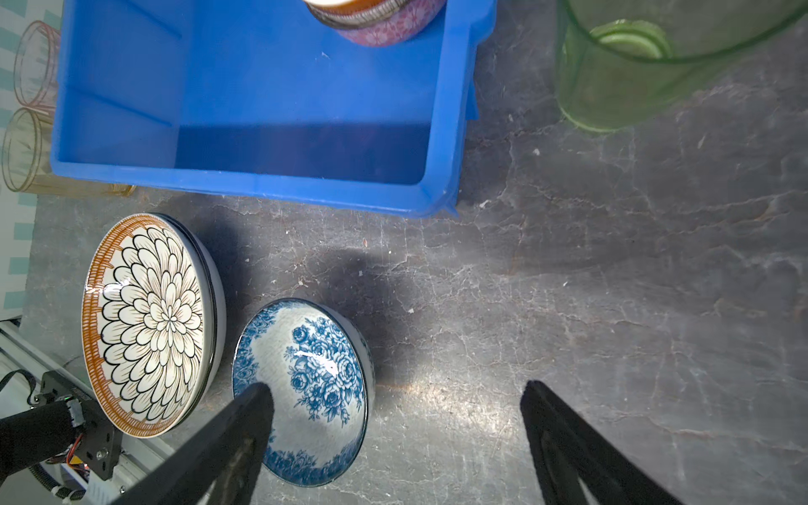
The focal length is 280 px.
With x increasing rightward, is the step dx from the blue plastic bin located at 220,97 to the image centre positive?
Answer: yes
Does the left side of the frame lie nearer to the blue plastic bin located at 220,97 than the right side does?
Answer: yes
